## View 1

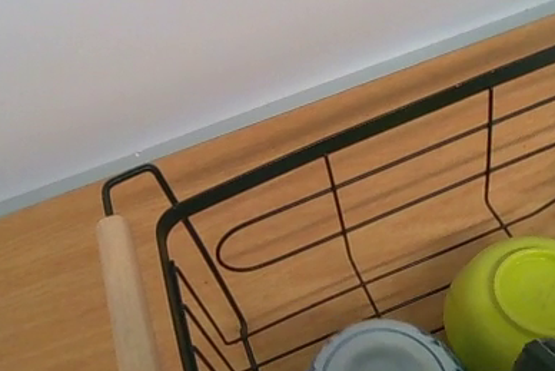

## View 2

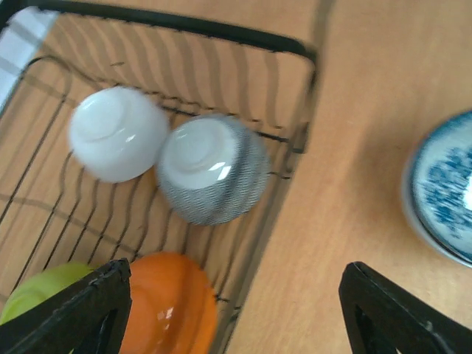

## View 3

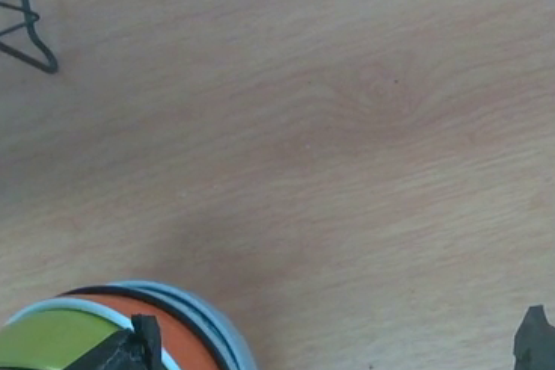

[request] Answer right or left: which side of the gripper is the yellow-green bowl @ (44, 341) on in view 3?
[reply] Left
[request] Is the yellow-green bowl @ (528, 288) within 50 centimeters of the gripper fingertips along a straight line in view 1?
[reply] Yes
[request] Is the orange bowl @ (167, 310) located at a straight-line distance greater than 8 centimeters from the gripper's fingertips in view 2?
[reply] Yes
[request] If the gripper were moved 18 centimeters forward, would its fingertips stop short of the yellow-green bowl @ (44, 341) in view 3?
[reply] No
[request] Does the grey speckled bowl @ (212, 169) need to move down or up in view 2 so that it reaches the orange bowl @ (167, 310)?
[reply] Down
